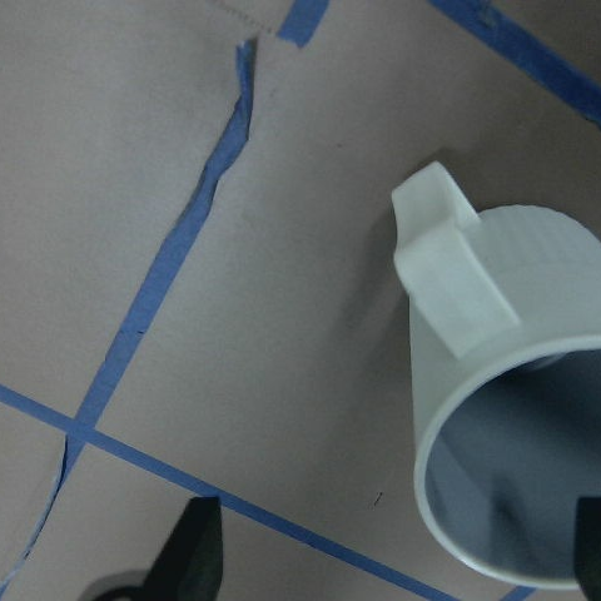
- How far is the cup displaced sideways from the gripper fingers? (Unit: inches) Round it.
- 3 inches to the right
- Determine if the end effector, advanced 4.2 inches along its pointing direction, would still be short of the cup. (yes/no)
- No
